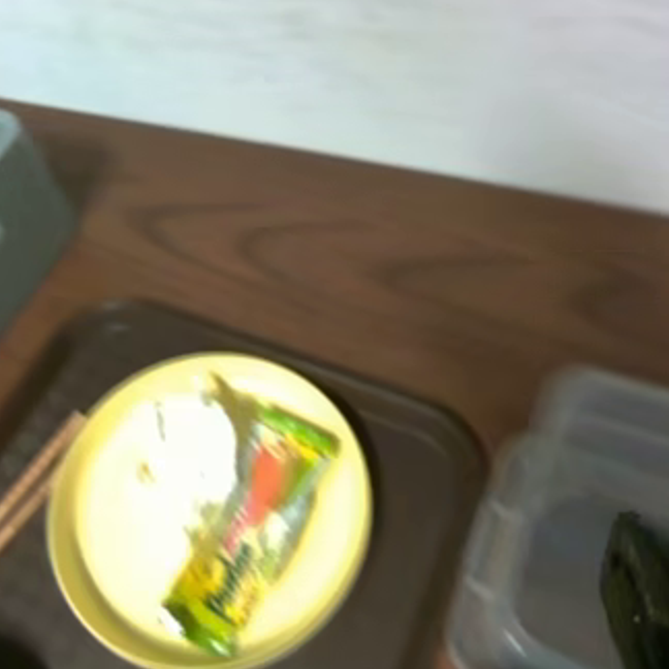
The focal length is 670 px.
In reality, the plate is 18.3 centimetres wide.
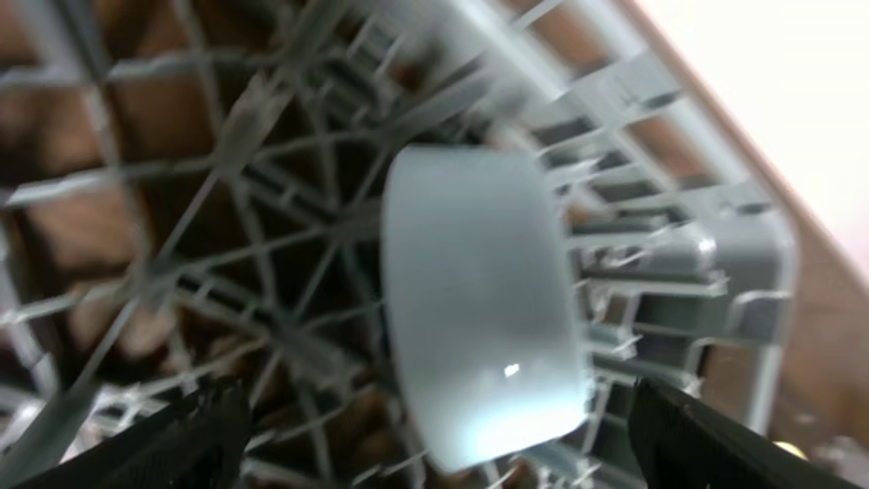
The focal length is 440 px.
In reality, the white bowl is 5.6 centimetres wide.
